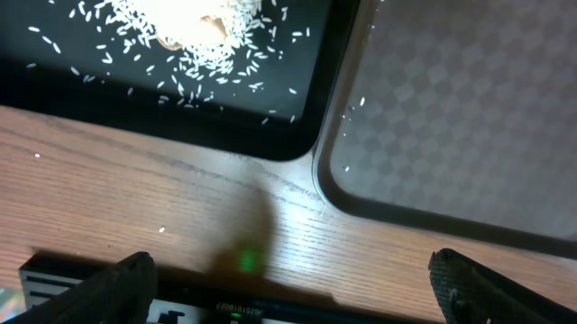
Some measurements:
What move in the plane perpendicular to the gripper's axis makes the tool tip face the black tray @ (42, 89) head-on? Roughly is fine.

Move 18 centimetres left and 3 centimetres up to align with the black tray @ (42, 89).

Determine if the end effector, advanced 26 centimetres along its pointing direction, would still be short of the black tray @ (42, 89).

no

